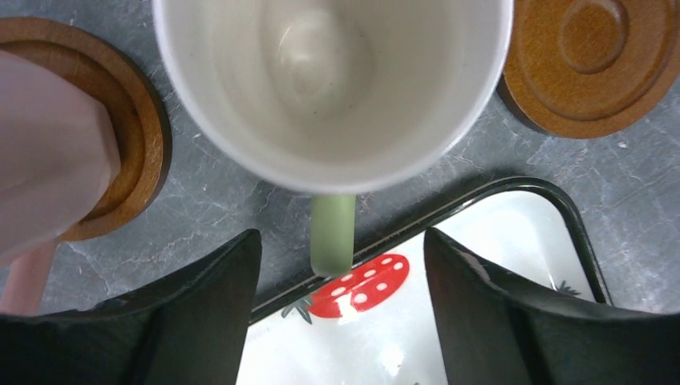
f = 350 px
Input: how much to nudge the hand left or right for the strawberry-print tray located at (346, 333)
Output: 0.2 centimetres right
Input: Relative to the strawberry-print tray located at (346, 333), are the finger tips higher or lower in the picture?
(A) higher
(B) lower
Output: A
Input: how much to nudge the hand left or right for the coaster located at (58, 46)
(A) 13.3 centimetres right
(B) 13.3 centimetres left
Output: B
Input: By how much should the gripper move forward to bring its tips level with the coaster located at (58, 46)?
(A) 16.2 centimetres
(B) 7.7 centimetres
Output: B
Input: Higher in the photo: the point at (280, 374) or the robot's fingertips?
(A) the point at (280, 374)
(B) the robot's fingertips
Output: B
